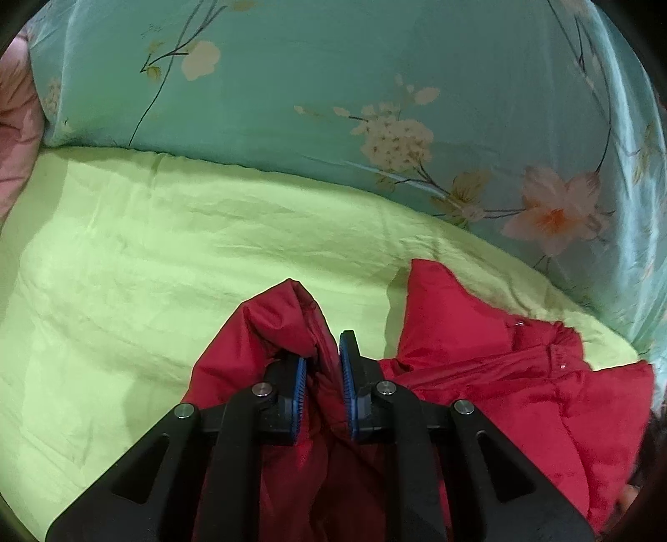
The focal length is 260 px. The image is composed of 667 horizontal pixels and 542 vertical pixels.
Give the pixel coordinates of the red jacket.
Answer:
[500,375]

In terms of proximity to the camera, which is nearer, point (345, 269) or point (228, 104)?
point (228, 104)

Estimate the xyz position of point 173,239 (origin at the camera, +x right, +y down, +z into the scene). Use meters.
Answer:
(-0.110, -0.025, 0.169)

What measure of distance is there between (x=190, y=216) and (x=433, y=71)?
189 millimetres

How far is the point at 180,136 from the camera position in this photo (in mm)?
162

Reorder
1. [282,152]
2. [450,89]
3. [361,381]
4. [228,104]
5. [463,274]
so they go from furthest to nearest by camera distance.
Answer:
1. [463,274]
2. [282,152]
3. [228,104]
4. [450,89]
5. [361,381]

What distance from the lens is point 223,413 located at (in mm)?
67

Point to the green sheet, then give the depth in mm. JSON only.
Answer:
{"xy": [166, 259], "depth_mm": 164}

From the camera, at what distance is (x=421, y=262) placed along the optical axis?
0.585ft

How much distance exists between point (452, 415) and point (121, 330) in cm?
19.8

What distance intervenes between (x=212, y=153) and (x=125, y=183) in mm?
90

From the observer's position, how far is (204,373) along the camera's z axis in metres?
0.09

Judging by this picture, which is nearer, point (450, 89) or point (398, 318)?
point (450, 89)

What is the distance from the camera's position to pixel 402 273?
0.19 meters

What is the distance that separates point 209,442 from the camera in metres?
0.06

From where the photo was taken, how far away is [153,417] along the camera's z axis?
0.416ft

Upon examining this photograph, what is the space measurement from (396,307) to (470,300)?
0.06 m

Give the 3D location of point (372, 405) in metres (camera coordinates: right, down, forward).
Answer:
(0.016, 0.041, 0.070)

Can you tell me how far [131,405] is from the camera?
0.409 ft
